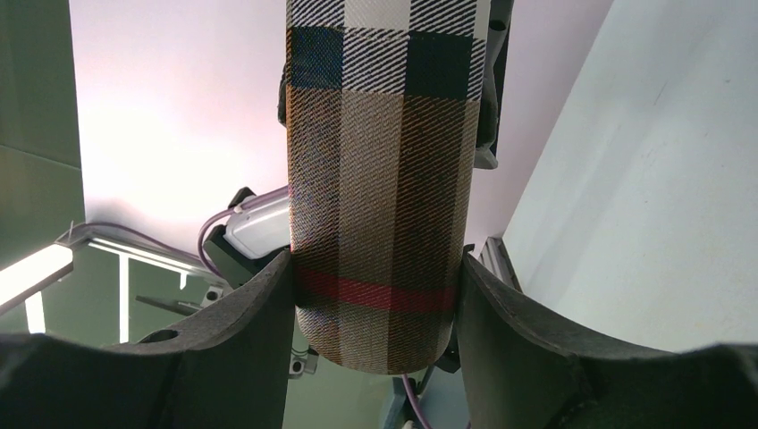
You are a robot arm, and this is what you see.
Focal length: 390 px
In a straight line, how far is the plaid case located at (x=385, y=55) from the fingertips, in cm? 8 centimetres.
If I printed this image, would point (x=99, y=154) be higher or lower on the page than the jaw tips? Higher.
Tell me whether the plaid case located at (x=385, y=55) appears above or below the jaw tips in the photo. Above.
